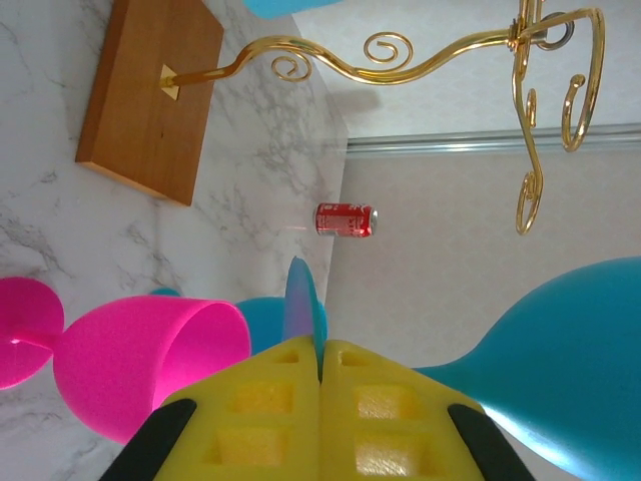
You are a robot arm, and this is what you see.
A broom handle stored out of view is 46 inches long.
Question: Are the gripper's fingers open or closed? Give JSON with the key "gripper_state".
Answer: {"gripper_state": "closed"}

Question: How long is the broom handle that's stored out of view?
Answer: The broom handle is 46 inches long.

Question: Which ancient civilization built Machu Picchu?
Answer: Machu Picchu was built by the Inca.

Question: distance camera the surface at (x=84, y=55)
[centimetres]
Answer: approximately 30.8 centimeters

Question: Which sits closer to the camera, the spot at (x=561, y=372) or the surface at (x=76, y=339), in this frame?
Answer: the spot at (x=561, y=372)

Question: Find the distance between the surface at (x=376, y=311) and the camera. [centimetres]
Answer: approximately 87.3 centimeters

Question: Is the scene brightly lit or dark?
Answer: Fairly bright, with soft shadows

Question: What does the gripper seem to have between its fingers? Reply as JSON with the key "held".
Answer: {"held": "a thin, rounded blue piece, possibly part of a goblet"}

